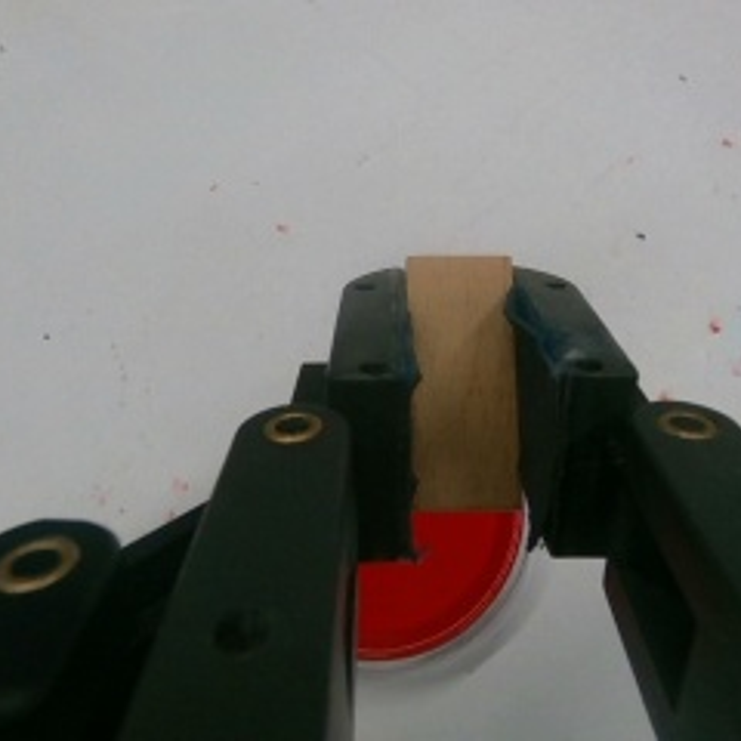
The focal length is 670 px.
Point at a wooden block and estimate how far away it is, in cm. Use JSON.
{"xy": [461, 402], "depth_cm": 10.0}
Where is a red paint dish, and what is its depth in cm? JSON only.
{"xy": [427, 597], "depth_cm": 16.5}
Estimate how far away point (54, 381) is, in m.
0.21
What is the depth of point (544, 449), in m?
0.09
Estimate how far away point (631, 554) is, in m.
0.08
